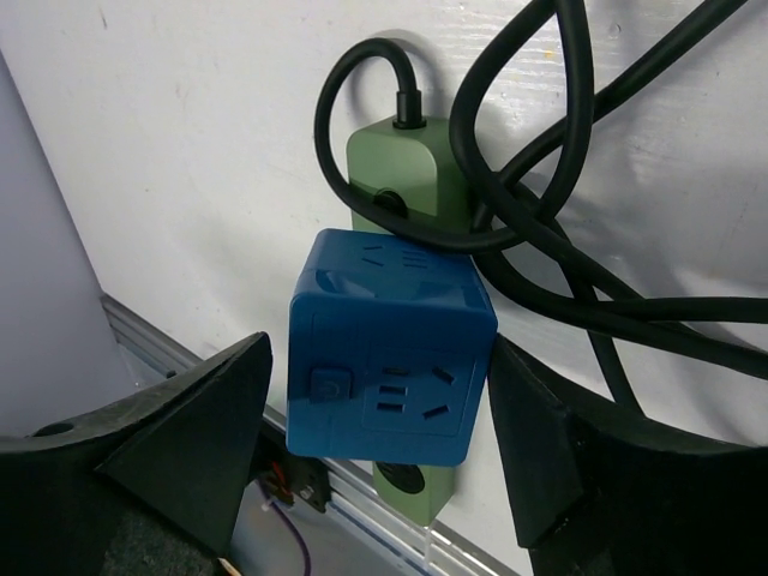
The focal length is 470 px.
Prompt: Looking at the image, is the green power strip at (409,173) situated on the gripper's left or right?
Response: Right, no doubt.

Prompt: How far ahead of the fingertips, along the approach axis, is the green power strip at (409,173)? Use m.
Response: 0.066 meters more.

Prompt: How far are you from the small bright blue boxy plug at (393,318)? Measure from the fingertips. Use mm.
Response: I'd put it at 23 millimeters.

